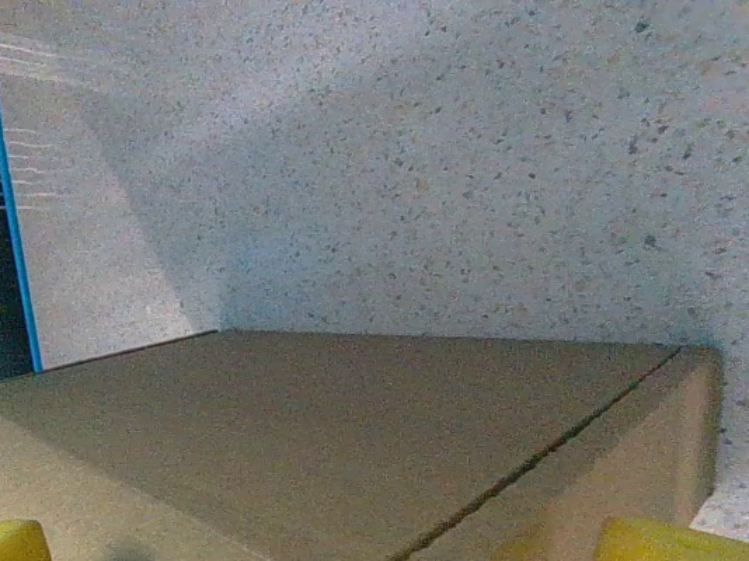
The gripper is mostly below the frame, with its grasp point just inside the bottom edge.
Left or right of the claw is the box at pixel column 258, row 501? -> Hmm, left.
From the camera, how far is the box? -> About 10.8 cm from the camera.
